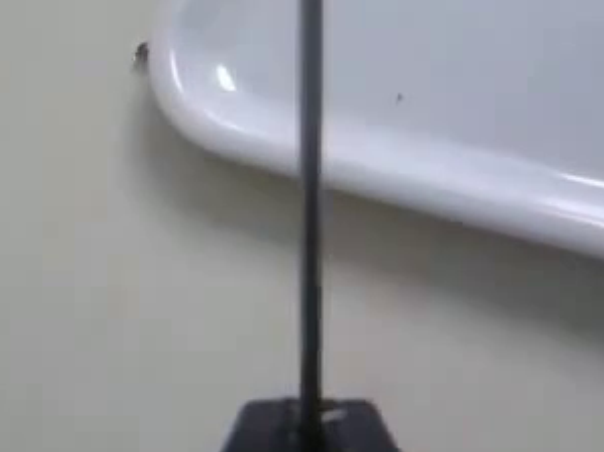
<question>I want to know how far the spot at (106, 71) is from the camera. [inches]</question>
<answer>9.8 in</answer>
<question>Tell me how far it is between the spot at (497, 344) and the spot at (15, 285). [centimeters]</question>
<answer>11.1 cm</answer>
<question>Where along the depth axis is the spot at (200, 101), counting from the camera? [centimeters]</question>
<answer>22.8 cm</answer>
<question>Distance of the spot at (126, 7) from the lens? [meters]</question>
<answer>0.254 m</answer>
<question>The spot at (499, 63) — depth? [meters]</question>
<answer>0.219 m</answer>
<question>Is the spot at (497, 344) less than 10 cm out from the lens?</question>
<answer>no</answer>
